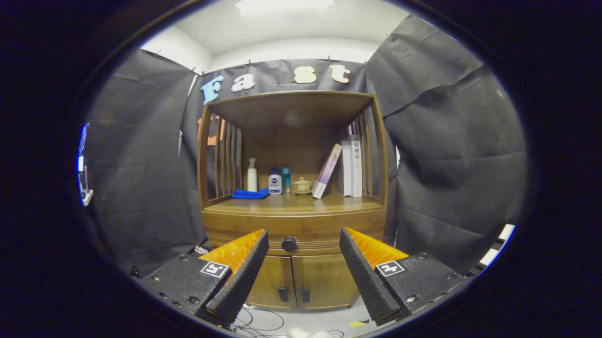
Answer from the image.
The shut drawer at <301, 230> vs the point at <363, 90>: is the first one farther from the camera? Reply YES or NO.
NO.
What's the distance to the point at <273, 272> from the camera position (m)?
0.348 m.
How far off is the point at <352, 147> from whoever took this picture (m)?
0.547 m.
